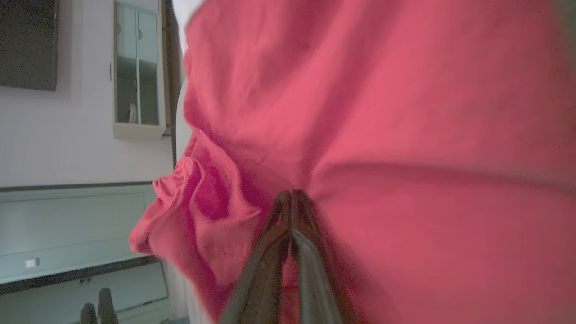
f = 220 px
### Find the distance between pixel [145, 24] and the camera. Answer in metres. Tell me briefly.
Pixel [145, 24] appears at a camera distance of 1.76 meters.

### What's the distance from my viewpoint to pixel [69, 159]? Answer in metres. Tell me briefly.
From the viewpoint of this photo, pixel [69, 159] is 1.70 meters away.

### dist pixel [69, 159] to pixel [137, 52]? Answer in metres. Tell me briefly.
The 3D distance between pixel [69, 159] and pixel [137, 52] comes to 1.01 meters.

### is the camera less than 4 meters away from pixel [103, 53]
yes

